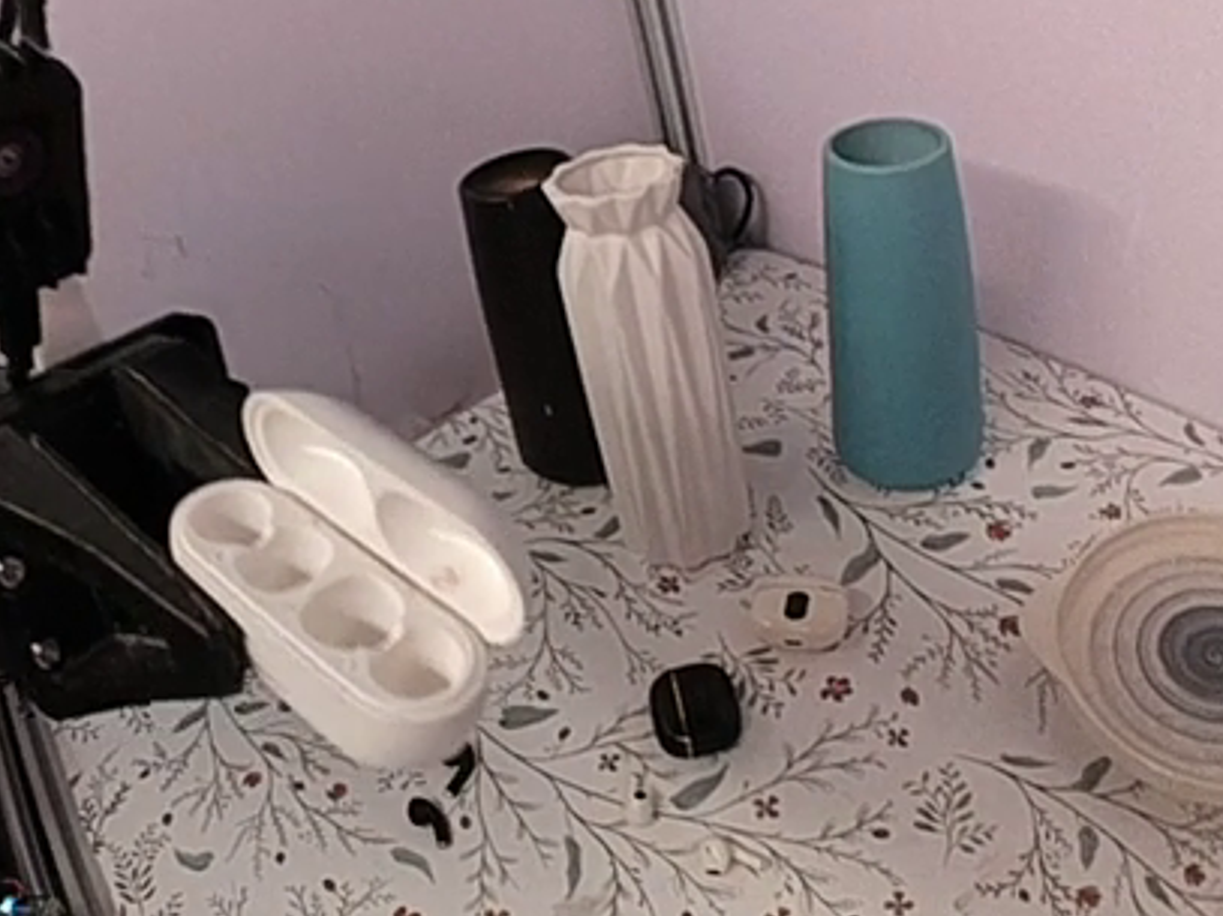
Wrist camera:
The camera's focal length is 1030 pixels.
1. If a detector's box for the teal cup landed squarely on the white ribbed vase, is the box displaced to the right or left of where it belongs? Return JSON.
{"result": "left"}
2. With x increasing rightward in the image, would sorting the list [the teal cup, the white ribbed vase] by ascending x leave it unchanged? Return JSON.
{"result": "no"}
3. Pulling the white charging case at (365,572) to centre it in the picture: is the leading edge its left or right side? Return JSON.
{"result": "right"}
